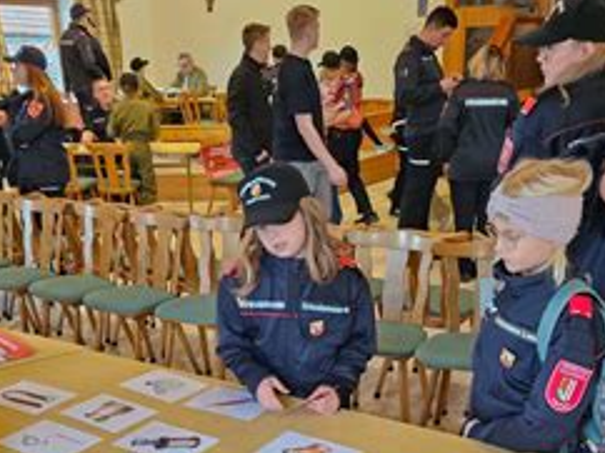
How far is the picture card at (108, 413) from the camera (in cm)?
172.8
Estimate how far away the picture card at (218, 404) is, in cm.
176.2
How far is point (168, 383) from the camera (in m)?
1.873
